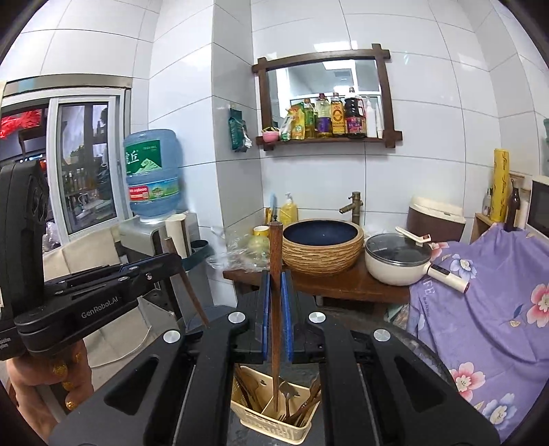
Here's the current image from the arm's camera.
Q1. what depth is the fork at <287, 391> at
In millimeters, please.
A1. 245 millimetres

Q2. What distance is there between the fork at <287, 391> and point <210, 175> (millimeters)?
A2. 843 millimetres

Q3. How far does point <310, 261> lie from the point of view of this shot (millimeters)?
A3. 777 millimetres

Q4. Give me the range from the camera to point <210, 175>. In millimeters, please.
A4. 884 millimetres

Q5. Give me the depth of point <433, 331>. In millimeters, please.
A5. 491 millimetres

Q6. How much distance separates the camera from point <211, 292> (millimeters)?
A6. 1114 millimetres

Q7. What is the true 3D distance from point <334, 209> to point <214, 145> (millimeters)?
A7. 693 millimetres

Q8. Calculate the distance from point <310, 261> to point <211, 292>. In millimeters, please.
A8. 643 millimetres

